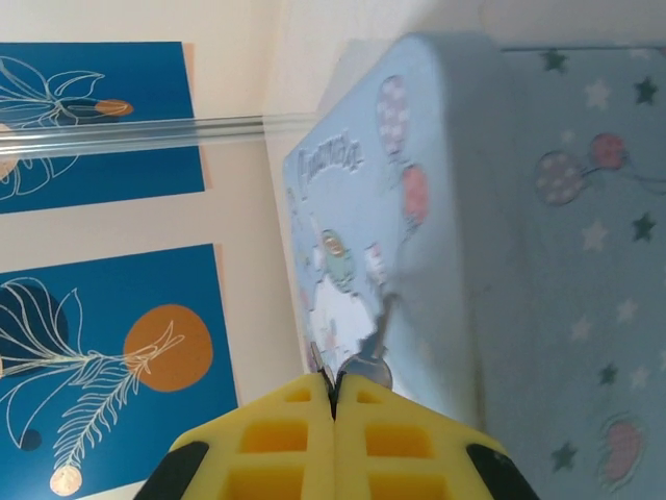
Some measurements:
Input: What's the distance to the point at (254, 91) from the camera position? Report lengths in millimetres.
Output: 746 mm.
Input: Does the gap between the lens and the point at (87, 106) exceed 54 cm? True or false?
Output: True.
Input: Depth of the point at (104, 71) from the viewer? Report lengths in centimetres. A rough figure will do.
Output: 61 cm.
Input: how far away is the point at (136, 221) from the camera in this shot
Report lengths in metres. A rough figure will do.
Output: 0.80 m.
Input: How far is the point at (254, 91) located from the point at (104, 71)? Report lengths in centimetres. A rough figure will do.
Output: 24 cm.
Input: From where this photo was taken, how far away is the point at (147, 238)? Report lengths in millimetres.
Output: 796 mm.
